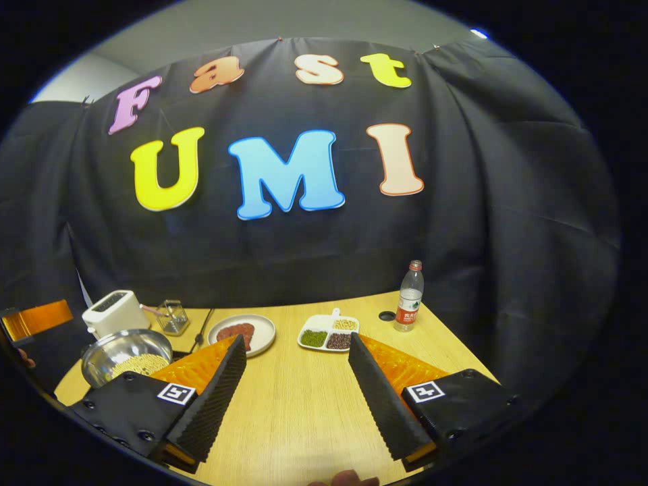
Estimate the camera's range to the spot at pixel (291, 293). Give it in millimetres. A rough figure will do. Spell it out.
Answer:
seven hundred forty-two millimetres
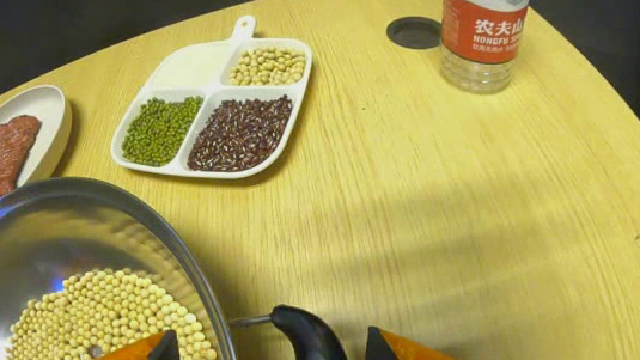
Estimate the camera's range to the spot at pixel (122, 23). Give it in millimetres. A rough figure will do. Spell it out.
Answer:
four hundred eight millimetres
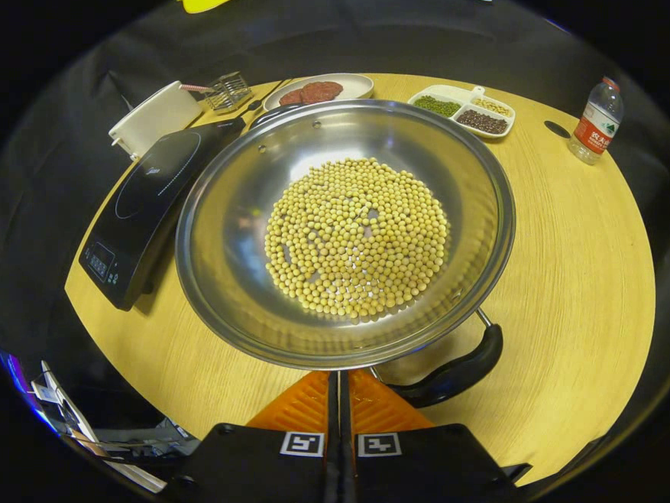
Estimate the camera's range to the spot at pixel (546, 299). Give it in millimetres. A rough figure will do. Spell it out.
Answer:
one hundred sixty millimetres
